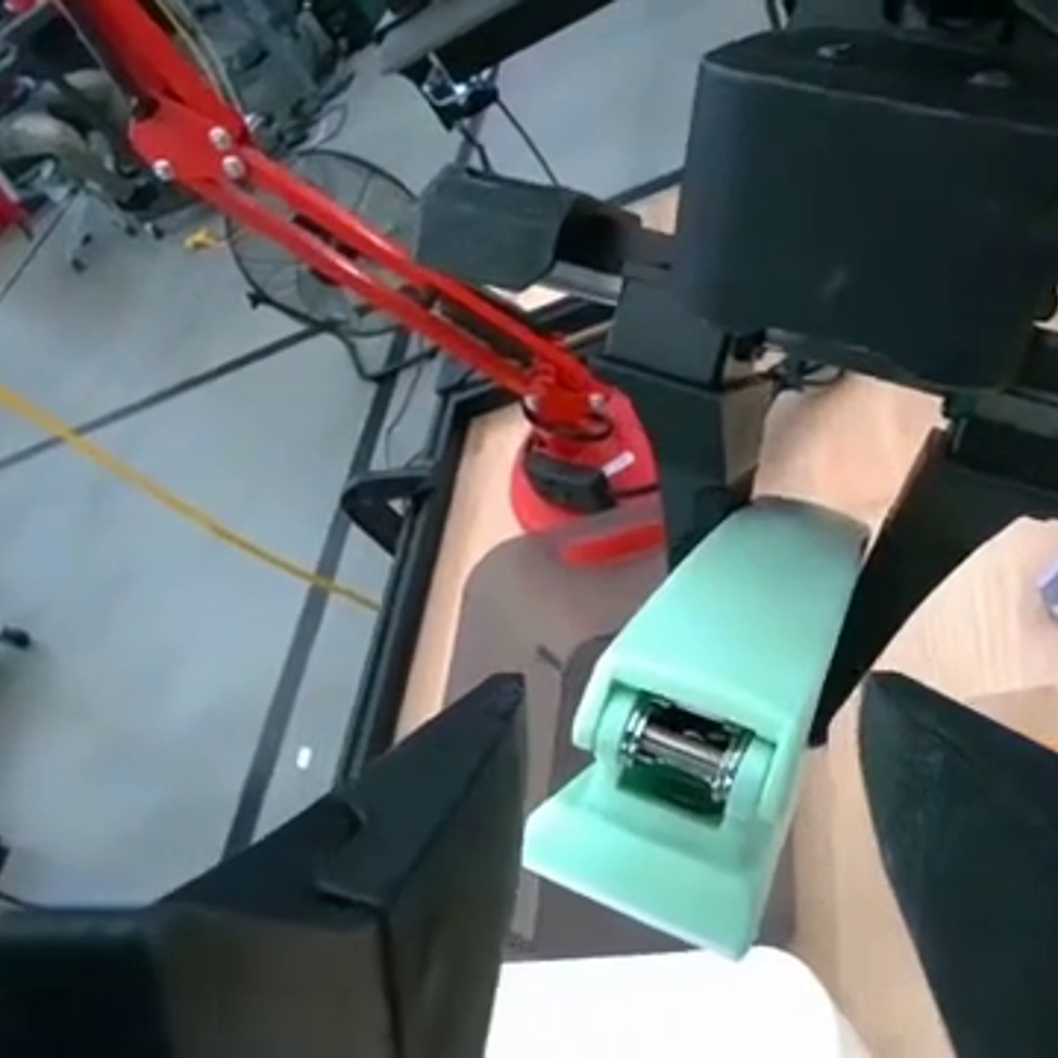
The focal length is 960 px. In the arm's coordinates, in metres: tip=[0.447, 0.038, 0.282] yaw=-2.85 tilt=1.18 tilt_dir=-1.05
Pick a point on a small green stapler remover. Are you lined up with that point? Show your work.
Small green stapler remover: pixel (656, 836)
Going straight down, the gripper lands at: (748, 777)
Error right in the image ≈ -0.014 m
Error up in the image ≈ -0.003 m
Image right, in the arm's axes = (cos(yaw), sin(yaw)) = (cos(-2.85), sin(-2.85)) = (-0.958, -0.287)
Image up, in the arm's axes = (-sin(yaw), cos(yaw)) = (0.287, -0.958)
Move = error right × image right + error up × image up = -0.014 × (-0.958, -0.287) + (-0.003) × (0.287, -0.958) = (0.013, 0.007) m
New position = tip + move = (0.447, 0.038) + (0.013, 0.007) = (0.460, 0.045) m
Distance to move = √(0.013² + 0.007²) = 0.015 m
Lined up (within 0.02 m)? 0.015 < 0.02, so yes
